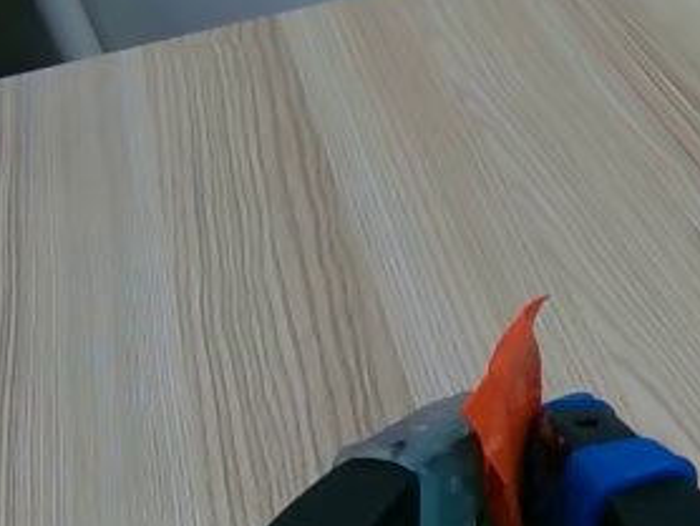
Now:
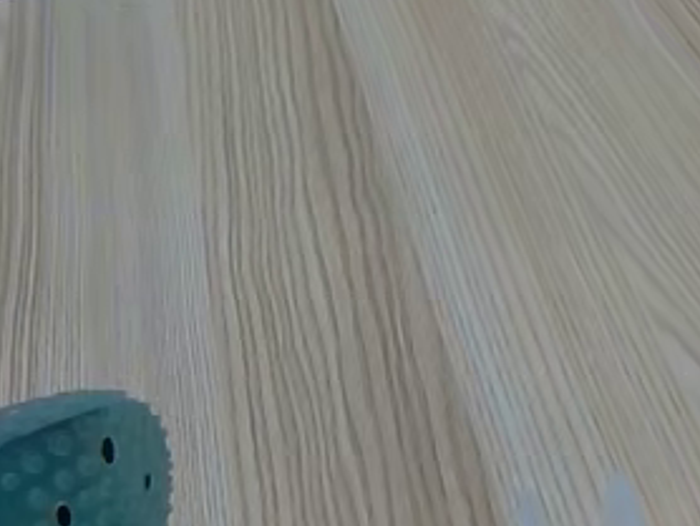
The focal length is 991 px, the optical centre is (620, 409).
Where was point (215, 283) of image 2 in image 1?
[188, 343]
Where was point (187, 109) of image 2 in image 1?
[159, 180]
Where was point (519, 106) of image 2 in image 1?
[478, 162]
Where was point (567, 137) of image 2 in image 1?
[524, 188]
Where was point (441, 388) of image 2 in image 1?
hidden
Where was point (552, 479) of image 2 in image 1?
hidden
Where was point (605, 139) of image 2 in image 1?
[561, 189]
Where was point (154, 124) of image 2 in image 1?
[127, 195]
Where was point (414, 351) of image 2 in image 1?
[380, 398]
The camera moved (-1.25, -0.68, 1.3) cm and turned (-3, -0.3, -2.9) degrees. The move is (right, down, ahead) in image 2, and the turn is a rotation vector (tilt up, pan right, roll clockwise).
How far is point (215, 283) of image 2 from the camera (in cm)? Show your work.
Same point in image 1: (188, 343)
Lens distortion: small
Corrected for the turn = (188, 343) rotated by (3, 0.3, 2.9) degrees = (197, 269)
Parallax in x = 197 - 215 = -18 px
Pixels from centre = 197 - 620 = -423 px
Depth = (focal length * move right - pixels from centre * move ahead) / parallax = (991 * (-1.25) - (-423) * 1.3) / (-18) = (-1238.75 - (-549.9)) / (-18) = -688.85 / (-18) = 38.3 cm
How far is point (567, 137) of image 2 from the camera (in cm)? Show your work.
Same point in image 1: (524, 188)
Lens distortion: small
Corrected for the turn = (524, 188) rotated by (3, 0.3, 2.9) degrees = (541, 128)
Parallax in x = 541 - 567 = -26 px
Pixels from centre = 541 - 620 = -79 px
Depth = (focal length * move right - pixels from centre * move ahead) / parallax = (991 * (-1.25) - (-79) * 1.3) / (-26) = (-1238.75 - (-102.7)) / (-26) = -1136.05 / (-26) = 43.7 cm
